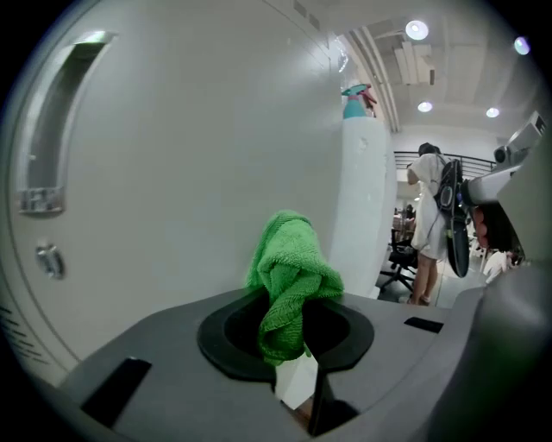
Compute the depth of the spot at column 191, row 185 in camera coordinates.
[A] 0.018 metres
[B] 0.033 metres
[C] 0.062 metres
[C] 0.062 metres

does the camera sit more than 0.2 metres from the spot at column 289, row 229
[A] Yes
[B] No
[B] No

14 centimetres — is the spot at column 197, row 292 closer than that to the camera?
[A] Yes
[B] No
[A] Yes

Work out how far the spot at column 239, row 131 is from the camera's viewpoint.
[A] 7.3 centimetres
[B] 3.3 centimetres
[A] 7.3 centimetres

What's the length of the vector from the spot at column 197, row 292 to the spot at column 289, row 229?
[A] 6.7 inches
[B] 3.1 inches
[B] 3.1 inches

